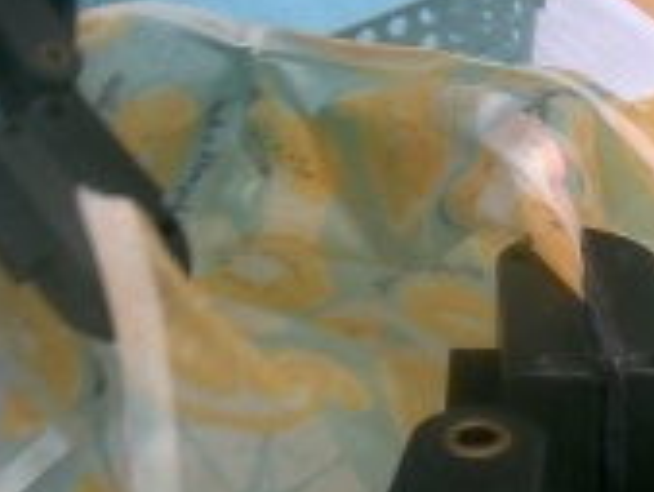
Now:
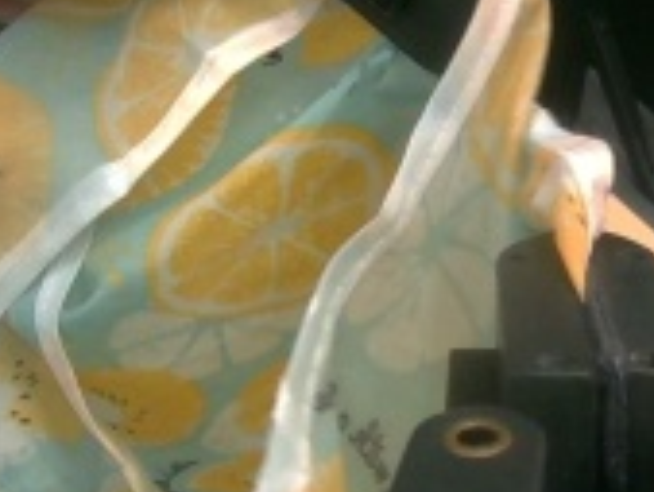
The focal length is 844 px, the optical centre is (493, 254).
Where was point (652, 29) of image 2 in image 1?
out of view
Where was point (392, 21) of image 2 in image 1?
moved
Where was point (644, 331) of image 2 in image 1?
on the gripper
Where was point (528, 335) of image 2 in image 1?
on the gripper
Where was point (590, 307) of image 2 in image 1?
on the gripper
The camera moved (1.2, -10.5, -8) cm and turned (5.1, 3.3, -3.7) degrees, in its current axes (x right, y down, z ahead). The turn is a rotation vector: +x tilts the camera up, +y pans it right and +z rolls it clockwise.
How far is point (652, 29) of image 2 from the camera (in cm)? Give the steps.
In image 1: out of view, so can't triangulate
Depth by eye ≈ 151.2 cm
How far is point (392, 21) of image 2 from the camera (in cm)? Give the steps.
In image 1: it moved, so can't triangulate
Depth by eye ≈ 14.2 cm
